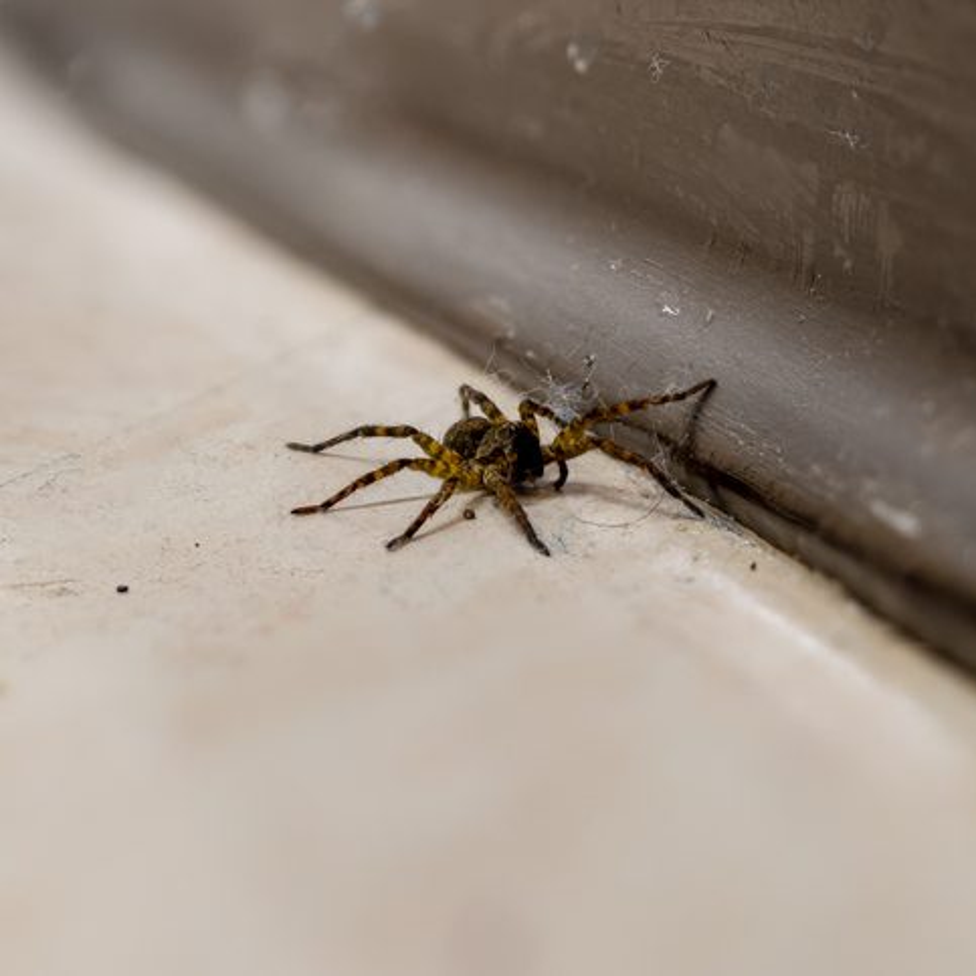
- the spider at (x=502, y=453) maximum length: 37mm
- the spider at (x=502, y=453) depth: 164mm
